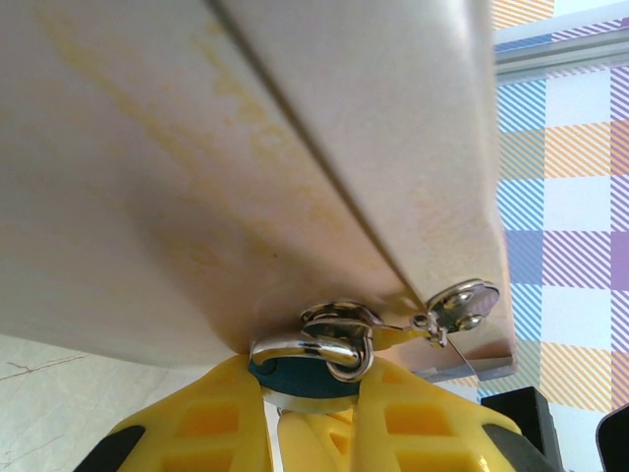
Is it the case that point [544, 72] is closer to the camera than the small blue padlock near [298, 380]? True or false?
false
